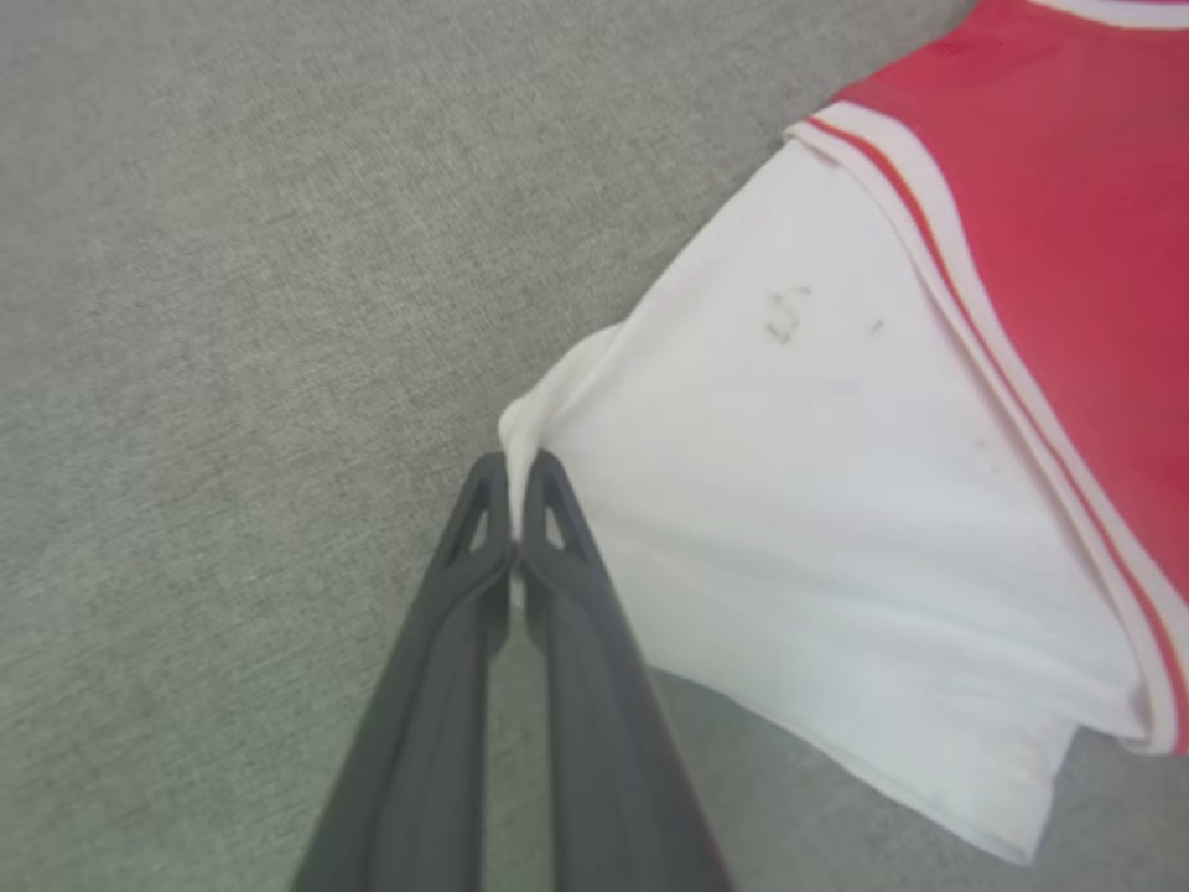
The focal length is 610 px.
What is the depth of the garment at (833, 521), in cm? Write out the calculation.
Real size ≈ 13.5 cm
Endpoints: (651, 289), (1051, 800)
Size in the image = √((1051 - 651)² + (800 - 289)²) = 649 px
Distance = focal length · real size / size in the image = 610 · 13.5 / 649 = 12.7 cm
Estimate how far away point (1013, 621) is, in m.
0.118
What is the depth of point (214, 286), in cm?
14.3
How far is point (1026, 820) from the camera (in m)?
0.117
